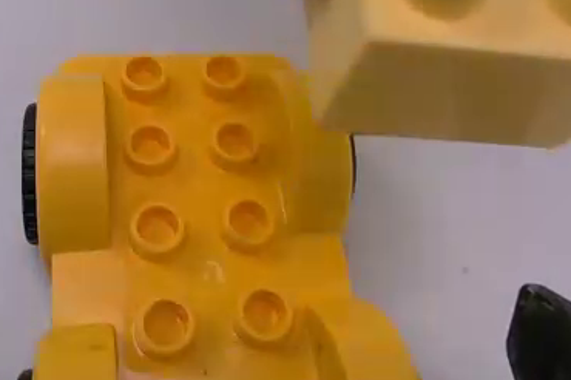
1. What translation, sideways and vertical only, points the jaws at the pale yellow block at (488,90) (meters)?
You'd go 0.026 m to the right and 0.046 m up.
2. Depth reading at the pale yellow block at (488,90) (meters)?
Approximately 0.063 m.
